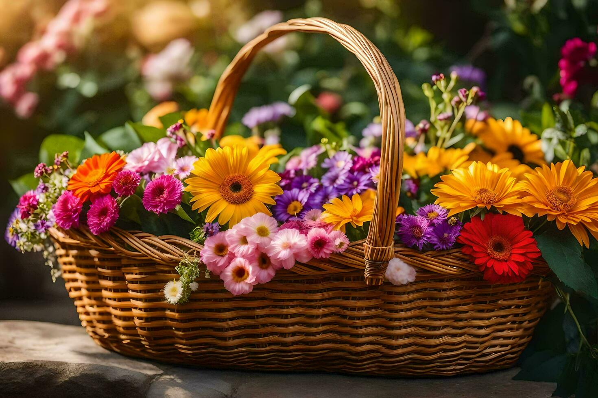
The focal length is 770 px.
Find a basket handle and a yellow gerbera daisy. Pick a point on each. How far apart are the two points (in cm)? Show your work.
Basket handle: pixel (387, 116), depth ≈ 68.2 cm
Yellow gerbera daisy: pixel (232, 185), depth ≈ 72.0 cm
Offset across the image ≈ 15.2 cm
Depth offset = 72.0 − 68.2 = 3.8 cm
Straight-line distance = √(offset across the image² + depth offset²) = √(15.2² + 3.8²) = 15.7 cm
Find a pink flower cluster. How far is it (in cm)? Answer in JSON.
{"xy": [268, 248], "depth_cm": 67.5}
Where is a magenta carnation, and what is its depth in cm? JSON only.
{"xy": [102, 214], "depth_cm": 71.7}
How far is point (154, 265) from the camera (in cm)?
71.3
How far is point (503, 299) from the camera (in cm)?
72.7
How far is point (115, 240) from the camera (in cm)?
71.9
